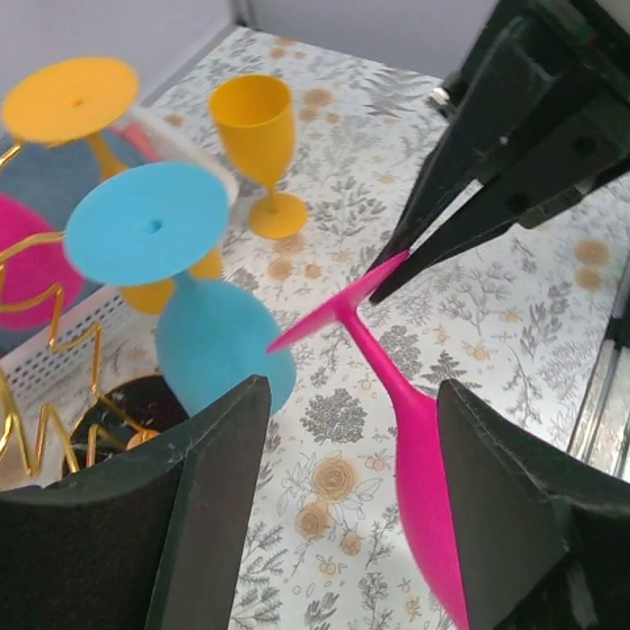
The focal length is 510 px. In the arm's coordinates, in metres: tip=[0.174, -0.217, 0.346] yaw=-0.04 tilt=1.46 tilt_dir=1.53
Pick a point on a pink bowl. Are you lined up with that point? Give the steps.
Pink bowl: pixel (7, 222)
Going straight down, the gripper lands at: (362, 562)
Gap right in the picture ≈ -0.243 m
Gap up in the picture ≈ 0.185 m
Picture right, in the arm's axes = (cos(yaw), sin(yaw)) = (cos(-0.04), sin(-0.04)) = (0.999, -0.040)
Picture up, in the arm's axes = (-sin(yaw), cos(yaw)) = (0.040, 0.999)
Move = gap right × picture right + gap up × picture up = -0.243 × (0.999, -0.040) + 0.185 × (0.040, 0.999) = (-0.235, 0.195) m
Goal = tip + move = (0.174, -0.217) + (-0.235, 0.195) = (-0.061, -0.022) m
Distance to move = √((-0.235)² + 0.195²) = 0.305 m
Lined up (within 0.02 m)? 0.305 ≥ 0.02, so no
